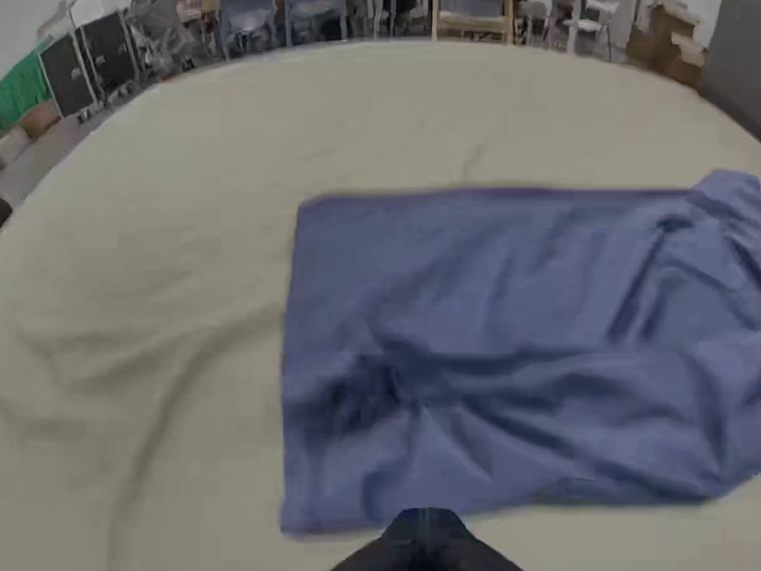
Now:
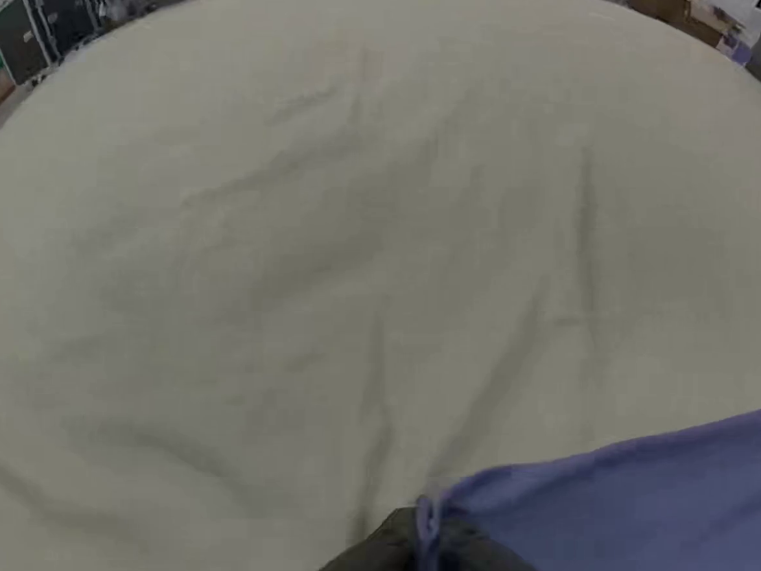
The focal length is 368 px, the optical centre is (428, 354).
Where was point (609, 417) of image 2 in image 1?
[473, 223]
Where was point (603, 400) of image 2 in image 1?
[470, 218]
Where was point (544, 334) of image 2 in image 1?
[443, 197]
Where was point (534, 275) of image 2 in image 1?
[442, 180]
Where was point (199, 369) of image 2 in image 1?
[282, 209]
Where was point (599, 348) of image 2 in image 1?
[472, 202]
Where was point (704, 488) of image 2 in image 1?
[535, 255]
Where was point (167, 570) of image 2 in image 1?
[245, 275]
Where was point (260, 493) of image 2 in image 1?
[303, 242]
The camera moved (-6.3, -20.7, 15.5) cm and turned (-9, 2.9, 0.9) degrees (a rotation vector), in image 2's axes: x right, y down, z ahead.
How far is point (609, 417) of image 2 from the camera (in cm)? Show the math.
In image 1: (473, 223)
Lens distortion: too large to triangulate
Depth by eye ≈ 16.0 cm
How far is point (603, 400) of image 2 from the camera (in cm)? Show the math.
In image 1: (470, 218)
Lens distortion: too large to triangulate
Depth by eye ≈ 16.3 cm
